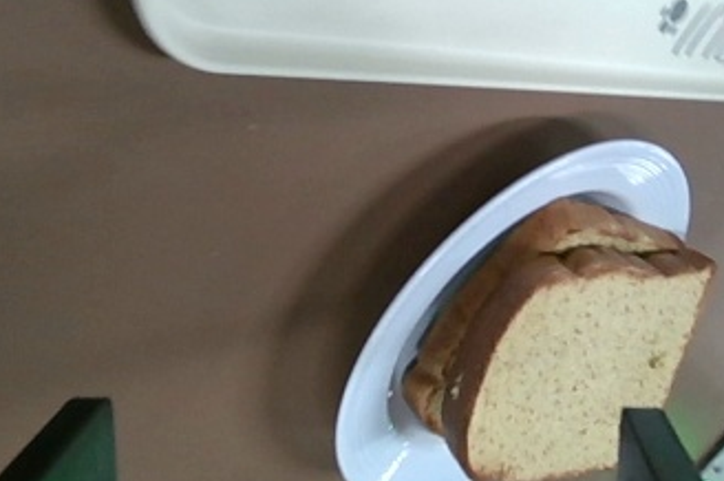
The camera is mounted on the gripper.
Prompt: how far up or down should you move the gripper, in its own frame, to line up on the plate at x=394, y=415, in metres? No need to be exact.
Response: down: 0.09

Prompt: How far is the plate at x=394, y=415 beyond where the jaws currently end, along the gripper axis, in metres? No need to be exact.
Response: 0.23

